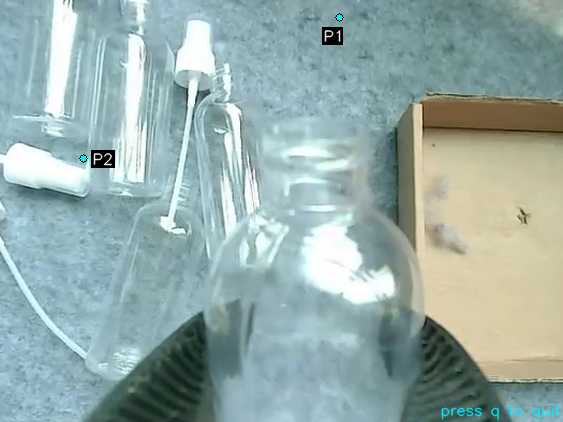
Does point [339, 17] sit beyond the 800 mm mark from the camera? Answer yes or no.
no
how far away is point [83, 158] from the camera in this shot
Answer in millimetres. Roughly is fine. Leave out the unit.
295
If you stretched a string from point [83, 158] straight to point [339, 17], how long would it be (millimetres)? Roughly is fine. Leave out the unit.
180
